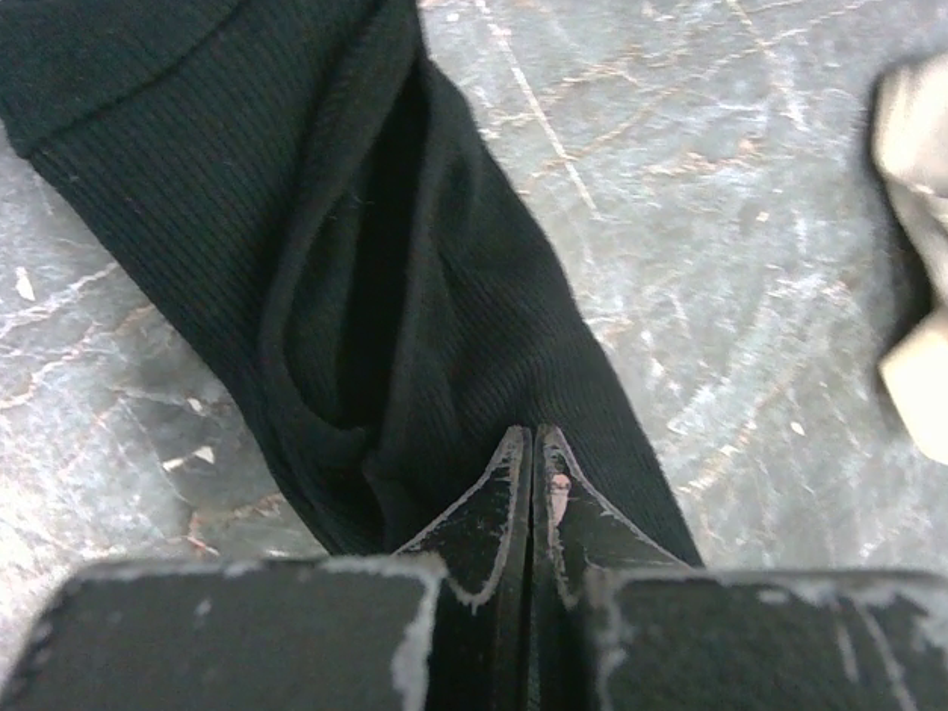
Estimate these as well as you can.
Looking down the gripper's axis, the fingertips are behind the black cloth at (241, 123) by 3.4 centimetres.
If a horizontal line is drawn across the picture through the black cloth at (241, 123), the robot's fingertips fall below it.
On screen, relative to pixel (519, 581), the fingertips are higher.
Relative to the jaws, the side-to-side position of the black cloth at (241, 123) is 5.6 centimetres to the left.
